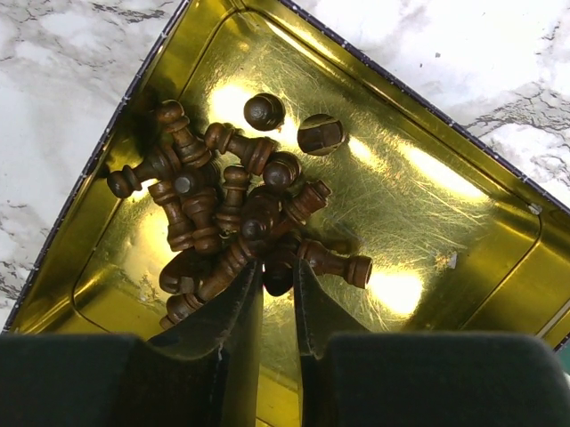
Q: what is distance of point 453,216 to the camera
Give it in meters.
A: That's 0.173 meters.
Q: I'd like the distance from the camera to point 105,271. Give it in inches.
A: Estimated at 7.5 inches.
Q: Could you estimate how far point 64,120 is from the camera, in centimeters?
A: About 17.9 centimeters.
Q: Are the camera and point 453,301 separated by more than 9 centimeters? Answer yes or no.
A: yes
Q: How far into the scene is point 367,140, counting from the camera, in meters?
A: About 0.168 meters.
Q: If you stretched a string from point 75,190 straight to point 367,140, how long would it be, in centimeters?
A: They're about 11.5 centimeters apart.
